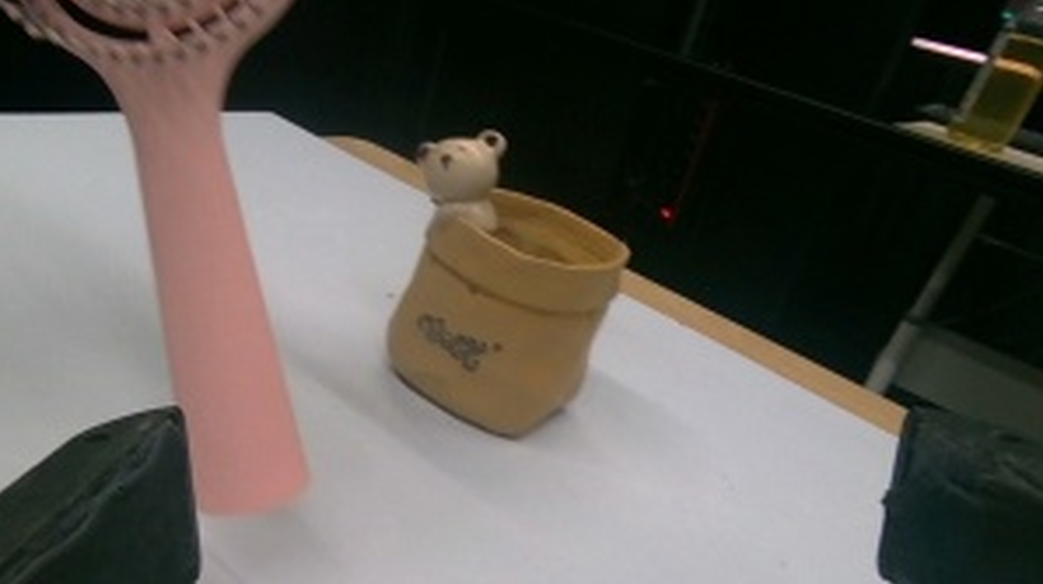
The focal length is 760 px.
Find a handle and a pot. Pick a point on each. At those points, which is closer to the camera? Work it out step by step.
Handle: pixel (211, 337), depth ≈ 18.4 cm
Pot: pixel (505, 312), depth ≈ 27.9 cm
Comparison: 18.4 < 27.9
Closer to the camera: handle
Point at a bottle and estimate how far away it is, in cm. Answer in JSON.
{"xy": [1009, 78], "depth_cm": 103.1}
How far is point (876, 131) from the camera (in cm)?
102.2
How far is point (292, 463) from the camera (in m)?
0.194
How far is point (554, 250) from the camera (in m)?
0.322
